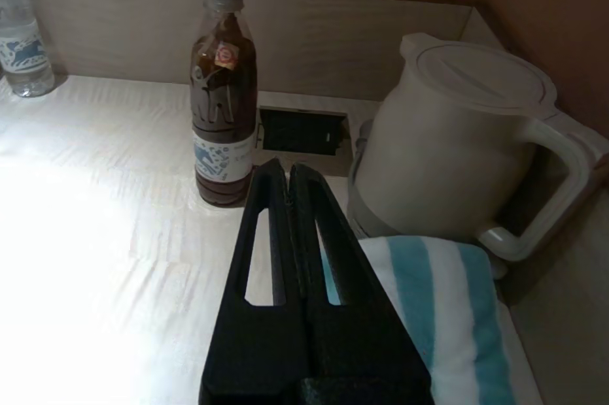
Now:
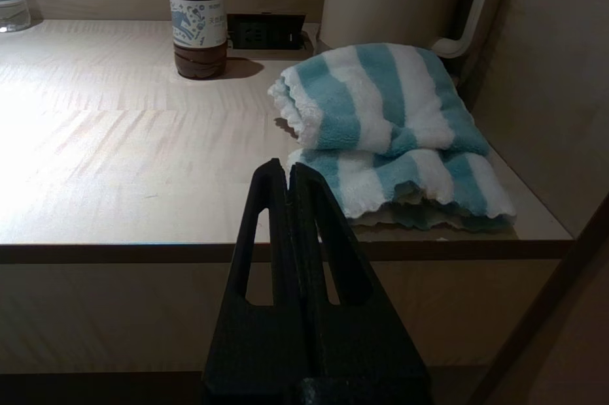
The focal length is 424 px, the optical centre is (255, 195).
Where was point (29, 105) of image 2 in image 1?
[40, 238]
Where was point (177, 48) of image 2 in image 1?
[198, 176]
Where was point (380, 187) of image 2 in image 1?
out of view
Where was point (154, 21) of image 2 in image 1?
[183, 87]
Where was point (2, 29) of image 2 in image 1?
[24, 92]
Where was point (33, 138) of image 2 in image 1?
[40, 301]
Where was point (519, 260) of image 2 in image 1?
out of view
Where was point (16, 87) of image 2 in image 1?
[29, 203]
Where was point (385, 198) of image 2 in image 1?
out of view
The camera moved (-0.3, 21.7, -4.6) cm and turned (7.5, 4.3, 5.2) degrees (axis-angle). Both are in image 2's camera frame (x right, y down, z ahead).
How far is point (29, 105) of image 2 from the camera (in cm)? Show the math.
Same point in image 1: (40, 238)
Lens distortion: small
With the camera's turn undone = (40, 238) rotated by (-7.5, -4.3, -5.2) degrees = (0, 321)
Parallax in y = 321 − 105 = 216 px
Pixels from centre = 321 − 195 = 126 px
Depth = (focal length × move down − pixels from centre × move ahead) / parallax = (424 × 21.7 − 126 × (-4.6)) / 216 = (9200.8 − (-579.6)) / 216 = 9780.4 / 216 = 45.3 cm
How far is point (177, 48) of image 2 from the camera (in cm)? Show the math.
Same point in image 1: (198, 176)
Lens distortion: small
With the camera's turn undone = (198, 176) rotated by (-7.5, -4.3, -5.2) degrees = (166, 238)
Parallax in y = 238 − 48 = 190 px
Pixels from centre = 238 − 195 = 43 px
Depth = (focal length × move down − pixels from centre × move ahead) / parallax = (424 × 21.7 − 43 × (-4.6)) / 190 = (9200.8 − (-197.8)) / 190 = 9398.6 / 190 = 49.5 cm
